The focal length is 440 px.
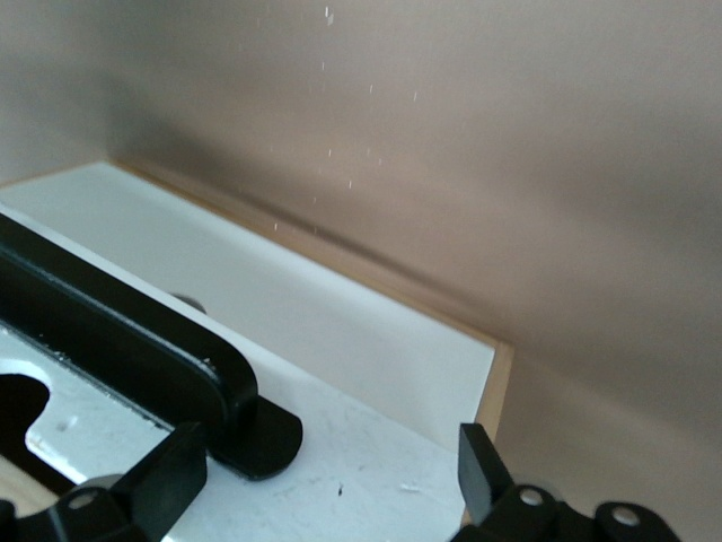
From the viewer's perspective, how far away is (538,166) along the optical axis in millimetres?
218

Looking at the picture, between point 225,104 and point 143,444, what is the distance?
0.21 meters

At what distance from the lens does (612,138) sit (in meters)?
0.20

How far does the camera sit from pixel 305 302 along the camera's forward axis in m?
0.25

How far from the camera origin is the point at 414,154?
0.24 m

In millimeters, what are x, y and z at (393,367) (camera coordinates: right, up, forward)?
(15, -49, 228)

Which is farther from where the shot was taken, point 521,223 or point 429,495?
point 521,223

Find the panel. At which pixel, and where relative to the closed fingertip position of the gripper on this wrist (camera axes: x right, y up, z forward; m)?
(339, 338), offset (-0.003, 0.024, 0.073)

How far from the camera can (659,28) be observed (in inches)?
6.93

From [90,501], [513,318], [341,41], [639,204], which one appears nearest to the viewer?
[90,501]

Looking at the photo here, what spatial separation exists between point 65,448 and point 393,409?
13.1 centimetres

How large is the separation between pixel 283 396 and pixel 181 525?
6.1cm

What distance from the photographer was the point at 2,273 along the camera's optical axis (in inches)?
6.79

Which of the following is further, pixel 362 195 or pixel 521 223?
pixel 362 195

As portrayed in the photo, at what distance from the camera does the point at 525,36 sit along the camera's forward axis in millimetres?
195

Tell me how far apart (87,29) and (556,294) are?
34.9 centimetres

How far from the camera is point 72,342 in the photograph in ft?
0.56

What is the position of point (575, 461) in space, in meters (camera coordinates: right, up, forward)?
(0.143, -0.127, 0.292)
